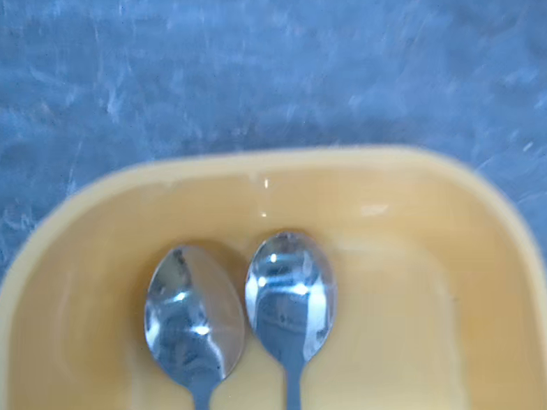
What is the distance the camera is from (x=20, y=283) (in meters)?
0.148

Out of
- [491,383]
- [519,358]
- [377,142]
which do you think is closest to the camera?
[519,358]

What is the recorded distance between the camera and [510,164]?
0.708 feet

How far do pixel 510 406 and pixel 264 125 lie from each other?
0.514 ft

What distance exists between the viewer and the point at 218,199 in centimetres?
17.4

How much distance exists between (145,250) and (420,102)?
0.140m

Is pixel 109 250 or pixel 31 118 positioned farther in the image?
pixel 31 118

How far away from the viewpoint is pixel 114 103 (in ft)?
0.784

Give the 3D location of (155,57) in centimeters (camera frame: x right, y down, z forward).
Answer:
(-5.0, -6.1, 24.4)

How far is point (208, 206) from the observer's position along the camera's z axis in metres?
0.178

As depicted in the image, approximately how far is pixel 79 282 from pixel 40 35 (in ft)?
0.427

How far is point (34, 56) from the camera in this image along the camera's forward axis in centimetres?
24.8

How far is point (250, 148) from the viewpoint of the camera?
0.748ft

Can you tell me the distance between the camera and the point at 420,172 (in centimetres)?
15.6

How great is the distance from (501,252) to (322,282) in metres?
0.068

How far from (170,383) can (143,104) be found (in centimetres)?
11.7

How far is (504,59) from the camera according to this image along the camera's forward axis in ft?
0.758

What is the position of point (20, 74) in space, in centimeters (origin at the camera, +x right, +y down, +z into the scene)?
(-10.6, -5.1, 24.6)

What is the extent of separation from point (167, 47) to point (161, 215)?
0.099m

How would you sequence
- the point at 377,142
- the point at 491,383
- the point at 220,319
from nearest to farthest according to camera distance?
the point at 491,383 < the point at 220,319 < the point at 377,142

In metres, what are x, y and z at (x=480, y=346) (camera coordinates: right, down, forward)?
(0.084, 0.054, 0.173)

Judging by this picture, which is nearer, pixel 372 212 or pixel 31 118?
pixel 372 212
